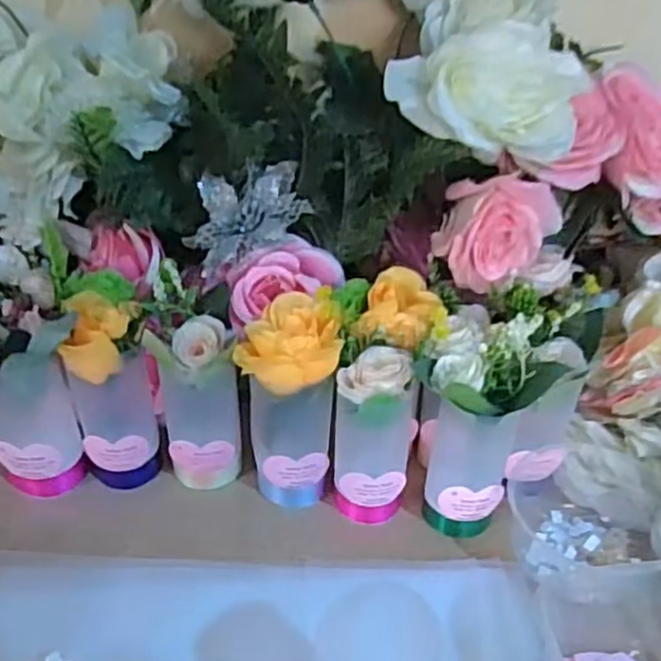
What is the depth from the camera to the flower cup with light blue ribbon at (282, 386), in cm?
48.7
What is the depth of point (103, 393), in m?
0.463
